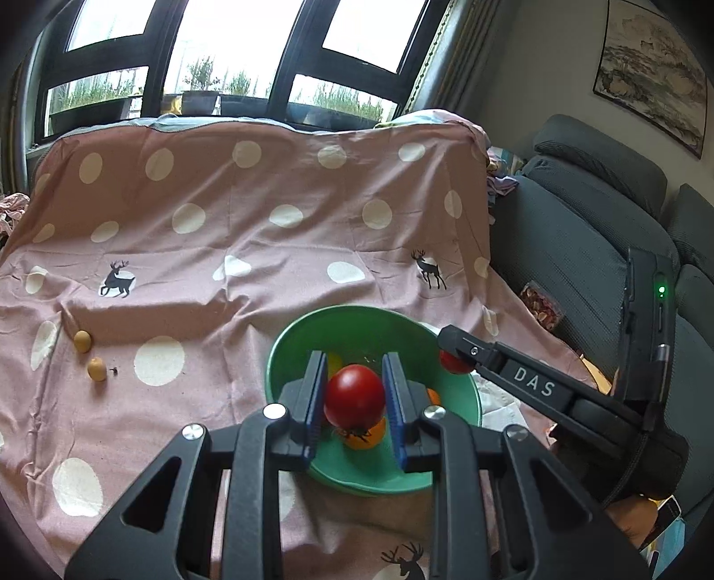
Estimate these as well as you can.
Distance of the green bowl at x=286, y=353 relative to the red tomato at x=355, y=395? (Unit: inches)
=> 6.1
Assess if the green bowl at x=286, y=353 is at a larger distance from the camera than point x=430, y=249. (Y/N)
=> N.
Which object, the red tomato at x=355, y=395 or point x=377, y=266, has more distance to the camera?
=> point x=377, y=266
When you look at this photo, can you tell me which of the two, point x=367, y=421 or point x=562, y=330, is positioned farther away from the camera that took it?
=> point x=562, y=330
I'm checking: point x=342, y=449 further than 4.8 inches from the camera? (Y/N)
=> Y.
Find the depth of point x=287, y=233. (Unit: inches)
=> 19.9
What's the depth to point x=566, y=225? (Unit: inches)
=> 23.9
